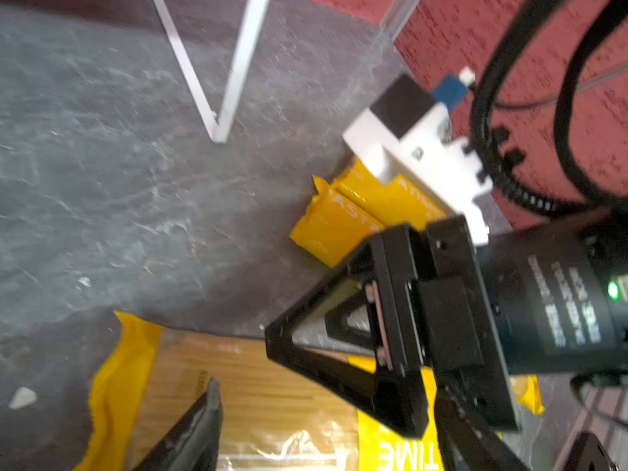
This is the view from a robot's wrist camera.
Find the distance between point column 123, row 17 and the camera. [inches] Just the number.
12
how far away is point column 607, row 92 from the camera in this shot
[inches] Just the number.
16
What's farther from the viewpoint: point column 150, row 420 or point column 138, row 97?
point column 138, row 97
